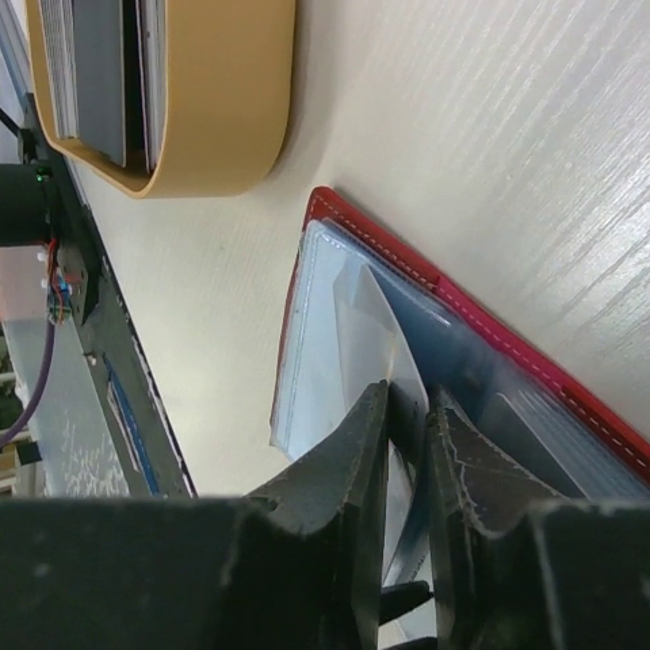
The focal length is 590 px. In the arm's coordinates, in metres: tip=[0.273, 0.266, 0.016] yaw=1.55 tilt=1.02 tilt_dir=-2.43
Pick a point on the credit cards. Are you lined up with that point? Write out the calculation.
Credit cards: pixel (100, 69)
Spot straight below the gripper: (438, 384)
Offset right in the picture ≈ -0.135 m
Offset up in the picture ≈ 0.096 m
Picture right, in the arm's axes = (cos(yaw), sin(yaw)) = (cos(1.55), sin(1.55)) = (0.021, 1.000)
Picture up, in the arm's axes = (-sin(yaw), cos(yaw)) = (-1.000, 0.021)
Move = offset right · picture right + offset up · picture up = -0.135 · (0.021, 1.000) + 0.096 · (-1.000, 0.021) = (-0.099, -0.133) m
Goal = tip + move = (0.273, 0.266) + (-0.099, -0.133) = (0.174, 0.133) m
Distance to move = √((-0.099)² + (-0.133)²) = 0.166 m
Lined up (within 0.02 m)? 0.166 ≥ 0.02, so no
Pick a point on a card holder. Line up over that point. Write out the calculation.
Card holder: pixel (317, 340)
Spot straight below the gripper: (438, 384)
Offset right in the picture ≈ -0.047 m
Offset up in the picture ≈ 0.006 m
Picture right, in the arm's axes = (cos(yaw), sin(yaw)) = (cos(1.55), sin(1.55)) = (0.021, 1.000)
Picture up, in the arm's axes = (-sin(yaw), cos(yaw)) = (-1.000, 0.021)
Move = offset right · picture right + offset up · picture up = -0.047 · (0.021, 1.000) + 0.006 · (-1.000, 0.021) = (-0.007, -0.047) m
Goal = tip + move = (0.273, 0.266) + (-0.007, -0.047) = (0.266, 0.219) m
Distance to move = √((-0.007)² + (-0.047)²) = 0.048 m
Lined up before moving (within 0.02 m)? 0.048 ≥ 0.02, so no
